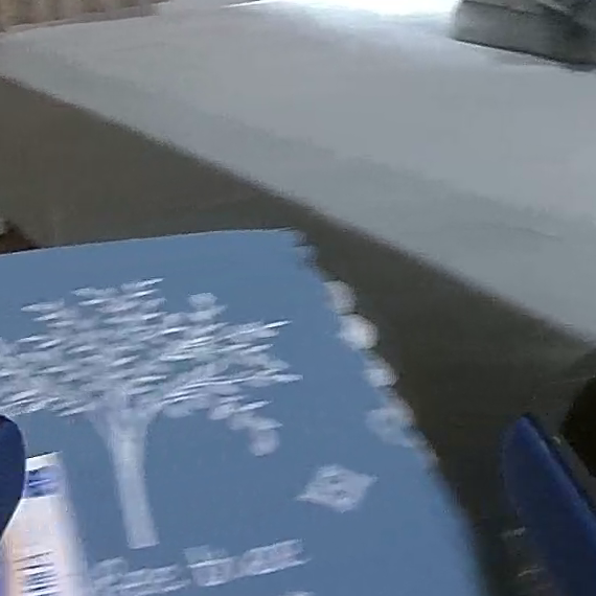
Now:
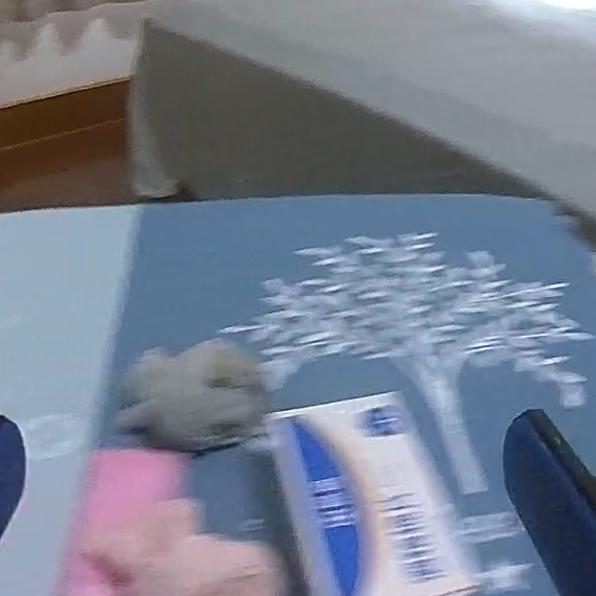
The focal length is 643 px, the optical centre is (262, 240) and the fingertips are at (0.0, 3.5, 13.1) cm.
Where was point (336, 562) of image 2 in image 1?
out of view
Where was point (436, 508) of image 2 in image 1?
[68, 567]
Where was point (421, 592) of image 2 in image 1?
out of view
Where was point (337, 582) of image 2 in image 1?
out of view
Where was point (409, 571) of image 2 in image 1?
out of view
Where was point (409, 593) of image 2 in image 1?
out of view
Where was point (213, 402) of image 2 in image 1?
out of view
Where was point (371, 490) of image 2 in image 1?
[15, 549]
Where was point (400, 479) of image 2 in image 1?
[42, 539]
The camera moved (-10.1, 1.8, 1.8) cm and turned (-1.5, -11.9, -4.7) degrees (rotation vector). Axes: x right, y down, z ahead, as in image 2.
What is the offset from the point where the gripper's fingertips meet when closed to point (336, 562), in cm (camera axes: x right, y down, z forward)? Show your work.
Match in image 1: out of view, so can't triangulate
Depth: about 19.7 cm
Right of the camera: about 2.5 cm
Down from the camera: about 10.9 cm
From the fingertips = (right, down, depth) - fingertips = (2.5, 10.9, 19.7) - (0.0, 3.5, 13.1) = (2.5, 7.4, 6.6) cm
If I closed now, would that point be between the fingertips? no
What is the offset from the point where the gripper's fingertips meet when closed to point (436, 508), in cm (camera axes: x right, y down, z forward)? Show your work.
Match in image 1: (68, 567)
Lens distortion: too large to triangulate
Depth: about 21.3 cm
Right of the camera: about 6.3 cm
Down from the camera: about 9.8 cm
From the fingertips = (right, down, depth) - fingertips = (6.3, 9.8, 21.3) - (0.0, 3.5, 13.1) = (6.3, 6.3, 8.2) cm
If I closed now, would that point be between the fingertips? no
